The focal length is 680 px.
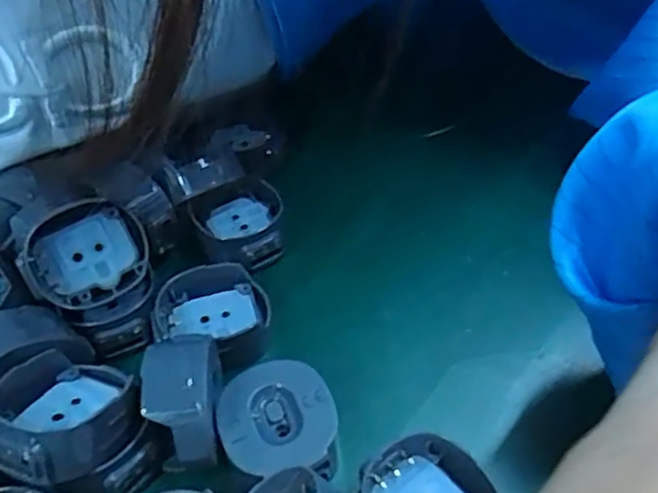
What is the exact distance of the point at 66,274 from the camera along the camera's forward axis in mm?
171

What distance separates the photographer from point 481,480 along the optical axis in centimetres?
13.6

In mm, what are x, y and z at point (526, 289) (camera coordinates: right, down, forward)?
(54, 12, 182)

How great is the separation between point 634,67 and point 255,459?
0.138 metres

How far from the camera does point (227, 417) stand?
14.6 cm

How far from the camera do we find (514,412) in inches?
6.26

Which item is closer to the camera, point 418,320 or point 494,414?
point 494,414

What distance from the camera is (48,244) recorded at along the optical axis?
0.169 meters

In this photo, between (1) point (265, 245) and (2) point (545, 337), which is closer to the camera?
(2) point (545, 337)

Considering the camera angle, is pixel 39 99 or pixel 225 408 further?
pixel 39 99

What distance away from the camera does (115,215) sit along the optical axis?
174 millimetres

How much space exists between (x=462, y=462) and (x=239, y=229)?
0.094 meters

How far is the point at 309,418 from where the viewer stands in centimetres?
14.7

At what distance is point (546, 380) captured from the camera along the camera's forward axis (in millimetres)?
161

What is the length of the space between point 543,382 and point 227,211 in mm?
101

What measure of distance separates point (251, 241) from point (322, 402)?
58 mm

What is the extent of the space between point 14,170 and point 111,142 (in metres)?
0.028

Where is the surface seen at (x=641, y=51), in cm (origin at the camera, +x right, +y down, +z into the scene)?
(8.4, -5.2, 17.6)

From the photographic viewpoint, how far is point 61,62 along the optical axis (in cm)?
16.9

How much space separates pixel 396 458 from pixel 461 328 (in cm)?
4.7

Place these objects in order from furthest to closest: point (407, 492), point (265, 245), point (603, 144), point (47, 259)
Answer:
point (265, 245)
point (47, 259)
point (407, 492)
point (603, 144)

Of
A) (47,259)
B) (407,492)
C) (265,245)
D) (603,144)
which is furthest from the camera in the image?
(265,245)

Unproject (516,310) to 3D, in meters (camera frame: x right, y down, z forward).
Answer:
(0.050, 0.017, 0.179)
